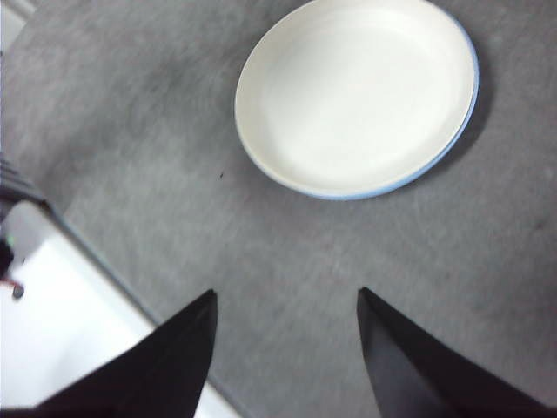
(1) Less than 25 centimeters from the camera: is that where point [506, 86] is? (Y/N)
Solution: N.
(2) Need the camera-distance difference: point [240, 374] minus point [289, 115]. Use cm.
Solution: -5.3 centimeters.
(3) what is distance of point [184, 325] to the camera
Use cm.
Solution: 9.7 centimeters.
